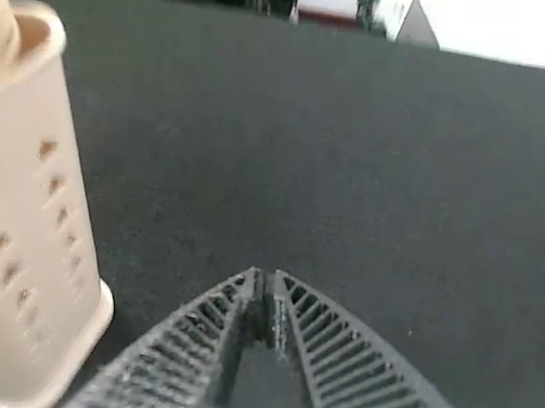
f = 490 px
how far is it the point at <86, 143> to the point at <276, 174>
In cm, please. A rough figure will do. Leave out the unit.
13
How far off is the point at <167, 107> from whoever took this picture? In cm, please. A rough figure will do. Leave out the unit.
38
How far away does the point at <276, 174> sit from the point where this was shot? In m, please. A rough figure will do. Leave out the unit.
0.35
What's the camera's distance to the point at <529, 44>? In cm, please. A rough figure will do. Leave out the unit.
132
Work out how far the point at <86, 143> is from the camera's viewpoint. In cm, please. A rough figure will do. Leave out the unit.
34
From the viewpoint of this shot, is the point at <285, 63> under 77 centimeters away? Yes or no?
yes
